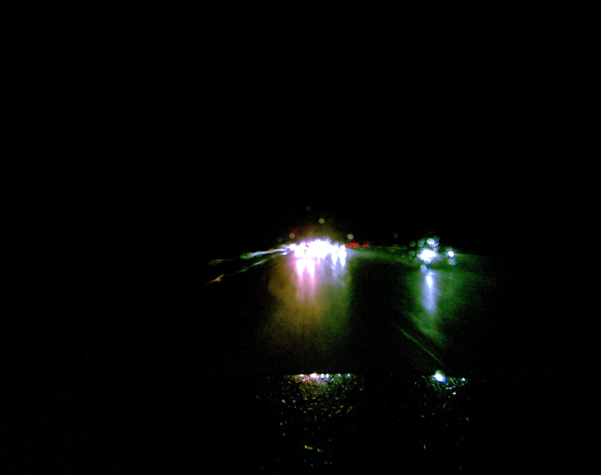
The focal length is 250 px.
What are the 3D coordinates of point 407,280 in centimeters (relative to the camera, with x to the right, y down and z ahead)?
(450, 180, 1038)

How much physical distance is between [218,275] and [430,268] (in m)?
12.0

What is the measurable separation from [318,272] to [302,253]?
539 inches

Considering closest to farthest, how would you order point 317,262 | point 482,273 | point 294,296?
point 294,296 → point 482,273 → point 317,262

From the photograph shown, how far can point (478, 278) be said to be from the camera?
33.4 feet

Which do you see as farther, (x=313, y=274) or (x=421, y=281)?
(x=313, y=274)

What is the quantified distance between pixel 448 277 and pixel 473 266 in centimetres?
514

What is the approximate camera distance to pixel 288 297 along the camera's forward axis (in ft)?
25.9

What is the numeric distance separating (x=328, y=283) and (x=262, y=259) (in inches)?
705

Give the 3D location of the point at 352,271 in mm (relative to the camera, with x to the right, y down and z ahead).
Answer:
(3048, 1948, 14422)

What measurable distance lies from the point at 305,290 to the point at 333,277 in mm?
3330

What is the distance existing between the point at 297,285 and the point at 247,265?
444 inches

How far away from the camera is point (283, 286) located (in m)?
9.84

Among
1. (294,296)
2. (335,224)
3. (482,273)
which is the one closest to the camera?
(335,224)

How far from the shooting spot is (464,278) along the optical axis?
34.0 feet

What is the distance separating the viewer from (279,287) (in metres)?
9.80

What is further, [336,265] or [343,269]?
[336,265]

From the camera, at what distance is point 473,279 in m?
10.1

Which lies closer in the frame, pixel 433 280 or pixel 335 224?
pixel 335 224

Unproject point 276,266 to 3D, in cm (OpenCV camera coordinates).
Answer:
(-178, 219, 1877)

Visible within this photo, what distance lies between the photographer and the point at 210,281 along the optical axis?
12.5 m

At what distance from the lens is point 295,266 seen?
18.7 metres

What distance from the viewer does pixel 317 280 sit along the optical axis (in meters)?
11.1
